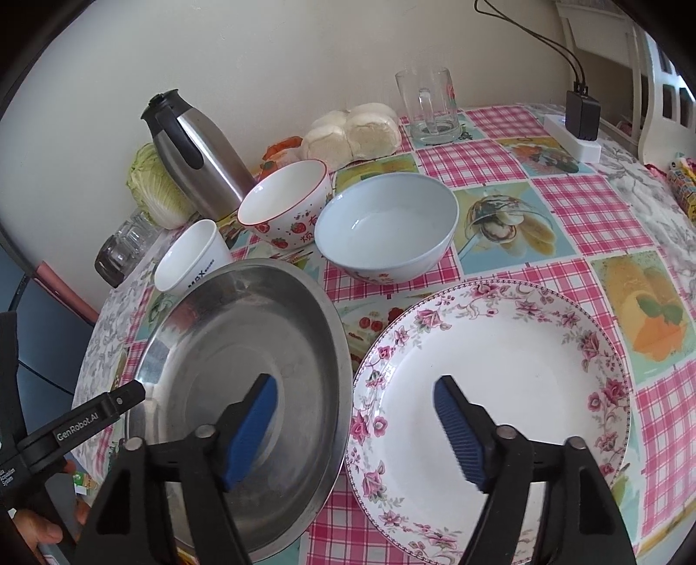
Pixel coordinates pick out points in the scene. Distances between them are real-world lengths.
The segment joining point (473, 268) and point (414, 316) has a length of 3.1 in.
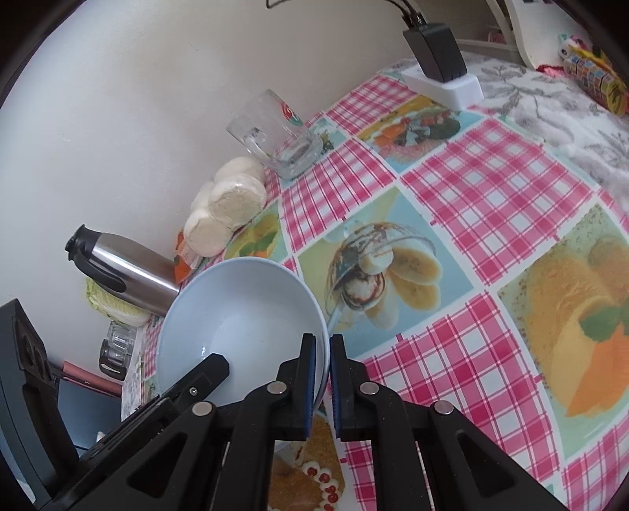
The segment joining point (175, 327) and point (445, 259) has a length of 7.3 in.
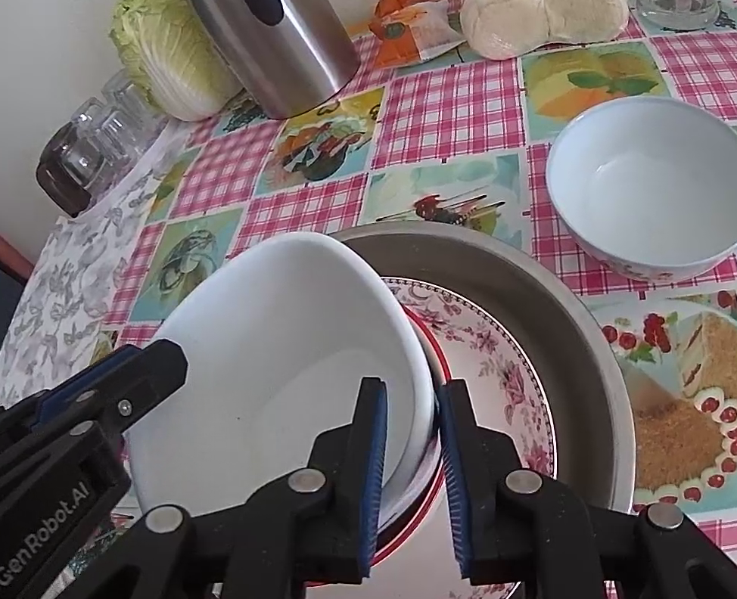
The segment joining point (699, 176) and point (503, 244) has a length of 4.9 in.
